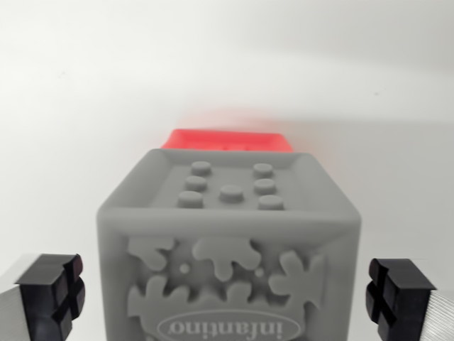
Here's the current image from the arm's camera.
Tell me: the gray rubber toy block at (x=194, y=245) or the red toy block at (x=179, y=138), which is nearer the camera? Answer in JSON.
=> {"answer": "gray rubber toy block"}
